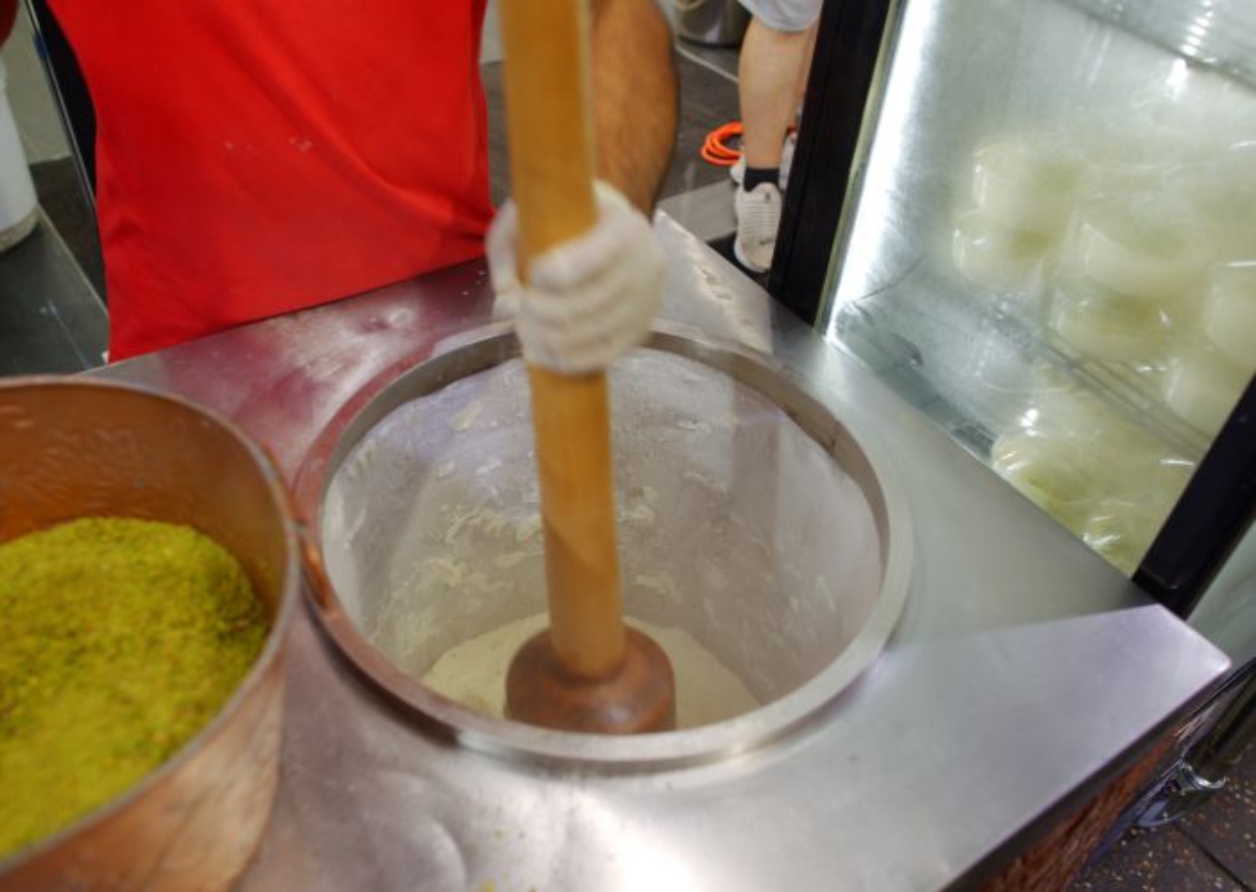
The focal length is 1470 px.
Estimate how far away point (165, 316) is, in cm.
132.4
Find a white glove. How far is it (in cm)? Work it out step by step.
Location: (582, 288)
Opposite edges: (517, 327), (655, 241)
Span in the image = √((655 - 517)² + (327 - 241)²) = 163 px
Real span ≈ 9.8 cm
Distance = focal length × real span / span in the image = 1470 × 9.8 / 163 = 88.4 cm
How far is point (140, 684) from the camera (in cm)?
84.6
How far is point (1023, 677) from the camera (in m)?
1.012
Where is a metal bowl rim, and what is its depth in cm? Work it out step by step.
Location: (601, 743)
Opposite edges: (316, 533), (892, 625)
Span in the image = √((892 - 316)² + (625 - 533)²) = 583 px
Real span ≈ 38.8 cm
Distance = focal length × real span / span in the image = 1470 × 38.8 / 583 = 97.8 cm
